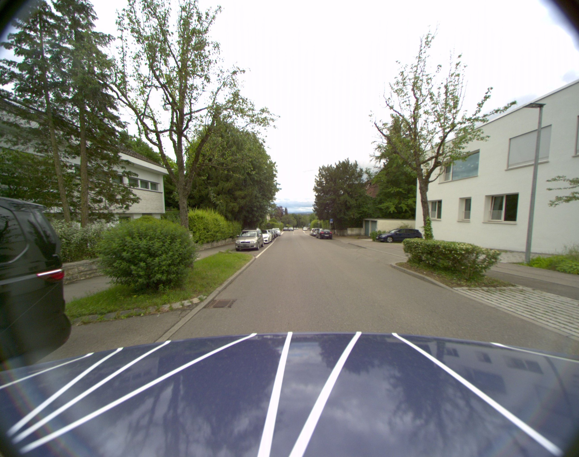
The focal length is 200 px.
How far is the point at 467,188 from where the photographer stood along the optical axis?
15.6 m

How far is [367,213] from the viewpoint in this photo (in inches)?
1168

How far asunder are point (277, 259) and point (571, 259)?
11169 millimetres

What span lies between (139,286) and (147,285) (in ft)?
0.46

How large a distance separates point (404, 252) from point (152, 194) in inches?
752

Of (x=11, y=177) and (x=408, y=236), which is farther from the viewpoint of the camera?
(x=408, y=236)

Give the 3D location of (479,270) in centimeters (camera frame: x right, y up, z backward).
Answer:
(477, -100, -512)

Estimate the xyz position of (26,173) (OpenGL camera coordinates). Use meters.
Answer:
(-10.94, 2.37, -8.41)

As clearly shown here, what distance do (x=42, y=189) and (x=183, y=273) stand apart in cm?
948

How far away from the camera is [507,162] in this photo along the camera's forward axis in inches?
502

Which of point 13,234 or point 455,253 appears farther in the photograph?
point 455,253

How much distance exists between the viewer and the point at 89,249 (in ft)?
12.7

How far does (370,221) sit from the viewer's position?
2873 cm

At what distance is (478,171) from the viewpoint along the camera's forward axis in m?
14.6

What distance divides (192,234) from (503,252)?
18981 millimetres

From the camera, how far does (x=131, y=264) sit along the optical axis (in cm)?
385

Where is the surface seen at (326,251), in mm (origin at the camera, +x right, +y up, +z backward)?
(2378, -1391, -13397)

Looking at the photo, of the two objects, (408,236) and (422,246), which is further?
(408,236)

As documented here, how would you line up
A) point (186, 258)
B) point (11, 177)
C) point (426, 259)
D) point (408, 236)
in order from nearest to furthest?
1. point (186, 258)
2. point (426, 259)
3. point (11, 177)
4. point (408, 236)

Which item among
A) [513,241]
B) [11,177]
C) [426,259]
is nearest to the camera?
[426,259]

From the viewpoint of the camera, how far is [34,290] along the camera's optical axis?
1934 millimetres

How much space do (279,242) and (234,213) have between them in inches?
250

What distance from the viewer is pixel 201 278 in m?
5.97
